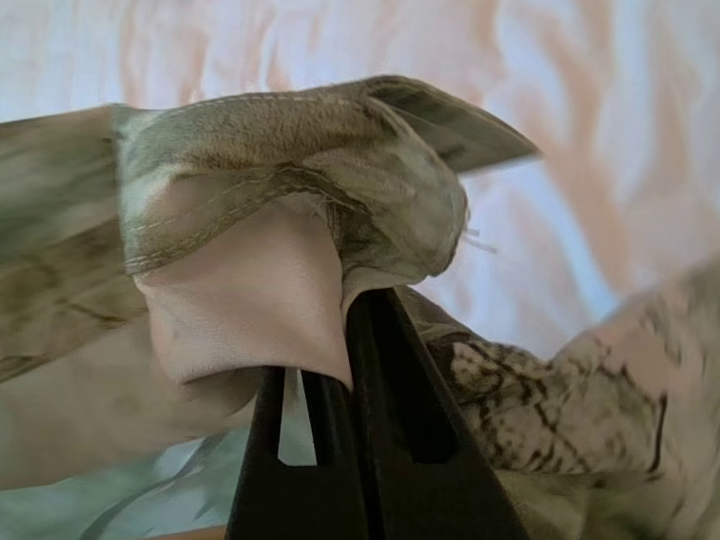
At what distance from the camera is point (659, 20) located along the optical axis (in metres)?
0.322

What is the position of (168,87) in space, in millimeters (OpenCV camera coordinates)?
(-169, -160, 536)

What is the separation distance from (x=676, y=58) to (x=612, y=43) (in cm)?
3.2

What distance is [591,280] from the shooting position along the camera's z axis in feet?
1.029

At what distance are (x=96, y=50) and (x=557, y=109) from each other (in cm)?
47.2

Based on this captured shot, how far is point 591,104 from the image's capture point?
0.331m

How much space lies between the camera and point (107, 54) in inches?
23.36

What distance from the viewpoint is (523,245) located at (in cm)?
33.6

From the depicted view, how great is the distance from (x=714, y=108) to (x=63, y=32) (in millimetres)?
619

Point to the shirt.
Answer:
(330, 335)

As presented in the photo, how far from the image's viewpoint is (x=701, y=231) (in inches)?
11.54

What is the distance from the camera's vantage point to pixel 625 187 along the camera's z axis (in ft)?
1.031

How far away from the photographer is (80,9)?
2.082 ft

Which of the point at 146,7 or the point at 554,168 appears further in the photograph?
the point at 146,7

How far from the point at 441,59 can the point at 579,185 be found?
122 millimetres

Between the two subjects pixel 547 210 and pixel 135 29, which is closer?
pixel 547 210

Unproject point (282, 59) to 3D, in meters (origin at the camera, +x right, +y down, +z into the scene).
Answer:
(-0.059, -0.158, 0.468)
